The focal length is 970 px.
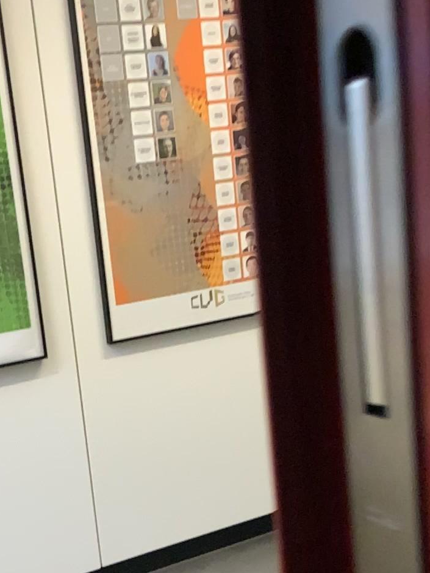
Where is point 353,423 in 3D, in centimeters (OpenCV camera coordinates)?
(4, 4, 29)

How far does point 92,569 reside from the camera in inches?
128

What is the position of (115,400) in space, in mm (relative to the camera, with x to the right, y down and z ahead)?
(-336, 385, 3254)

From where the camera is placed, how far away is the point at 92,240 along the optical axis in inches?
124

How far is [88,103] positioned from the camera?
10.2 feet

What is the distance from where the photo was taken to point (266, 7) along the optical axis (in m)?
0.26

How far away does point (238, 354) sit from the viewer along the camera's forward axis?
3515 mm

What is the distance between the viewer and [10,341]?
2996 millimetres

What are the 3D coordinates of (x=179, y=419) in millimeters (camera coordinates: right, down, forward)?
(-125, 467, 3409)

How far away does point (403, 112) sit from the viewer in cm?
28

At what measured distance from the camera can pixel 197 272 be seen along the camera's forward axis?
338 cm

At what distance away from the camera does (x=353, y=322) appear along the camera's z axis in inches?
11.0

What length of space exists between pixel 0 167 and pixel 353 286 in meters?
2.78
